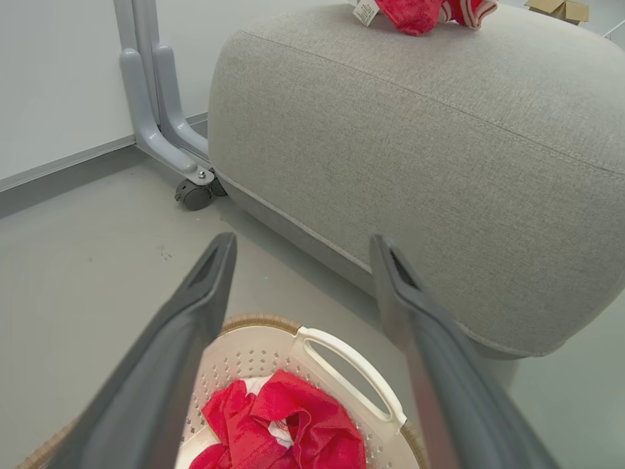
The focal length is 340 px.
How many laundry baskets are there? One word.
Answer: One
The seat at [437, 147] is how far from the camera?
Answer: 0.327 metres
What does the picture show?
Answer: A gripper is held above a basket with red fabric in it, next to a grey upholstered seat with more red fabric on top.
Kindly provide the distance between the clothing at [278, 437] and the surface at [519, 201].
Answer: 0.312 metres
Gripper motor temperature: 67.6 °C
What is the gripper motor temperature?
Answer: 67.6 °C
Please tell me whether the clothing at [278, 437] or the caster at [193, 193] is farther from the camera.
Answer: the caster
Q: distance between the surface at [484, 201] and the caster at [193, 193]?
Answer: 0.474 metres
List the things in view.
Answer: Gripper fingers, a basket, red fabric, a grey upholstered seat, a wheeled stand and a grey floor.
